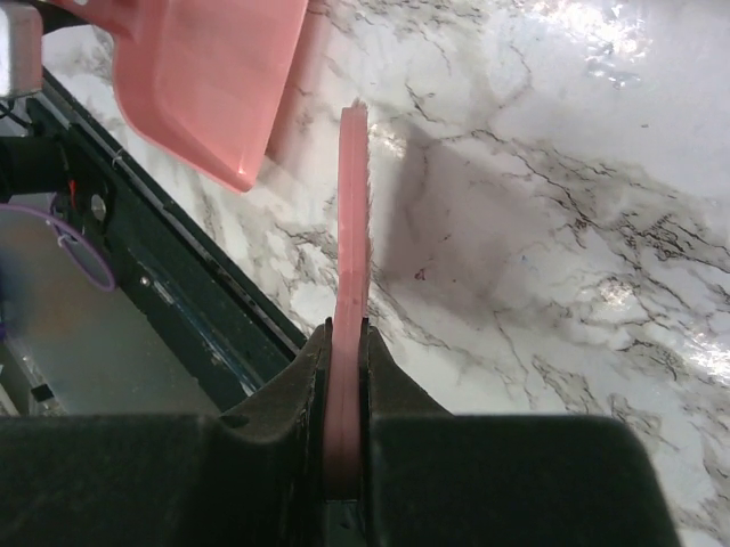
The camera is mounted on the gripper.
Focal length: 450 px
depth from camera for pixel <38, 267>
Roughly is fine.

~67 centimetres

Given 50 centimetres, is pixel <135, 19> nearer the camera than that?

yep

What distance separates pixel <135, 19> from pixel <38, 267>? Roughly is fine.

~52 centimetres

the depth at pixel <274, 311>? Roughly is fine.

~37 centimetres

